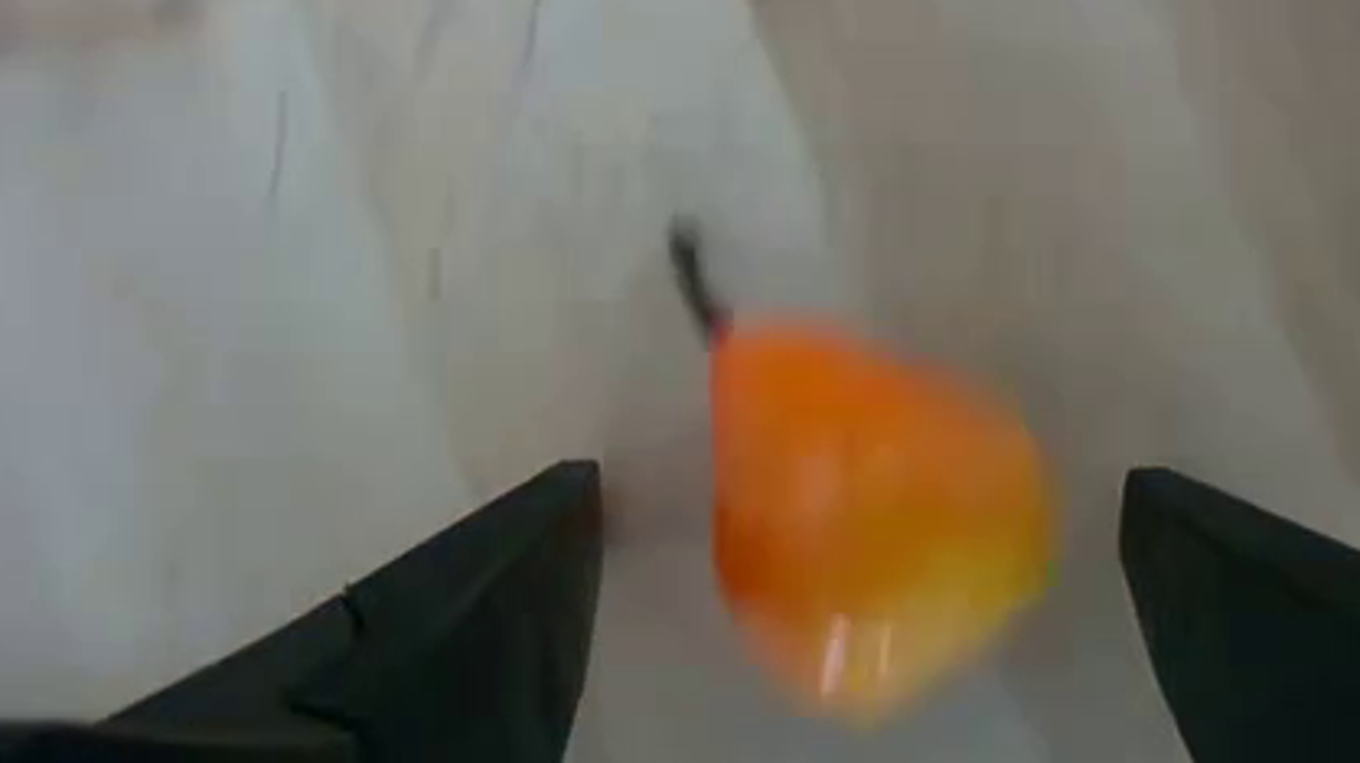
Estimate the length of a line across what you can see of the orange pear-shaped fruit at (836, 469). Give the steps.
Physical size ~ 2.8 cm
Endpoints: (715, 485), (1032, 444)
Apparent size = sqrt((1032 - 715)**2 + (485 - 444)**2) = 320 px
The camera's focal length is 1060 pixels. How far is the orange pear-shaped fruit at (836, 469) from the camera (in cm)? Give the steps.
Distance = focal length * physical size / apparent size = 1060 * 2.8 / 320 = 9.3 cm
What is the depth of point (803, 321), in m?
0.11
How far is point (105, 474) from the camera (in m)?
0.11
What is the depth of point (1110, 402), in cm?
11.5
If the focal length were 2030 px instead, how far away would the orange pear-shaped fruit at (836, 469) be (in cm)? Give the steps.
Distance = focal length * physical size / apparent size = 2030 * 2.8 / 320 = 17.8 cm
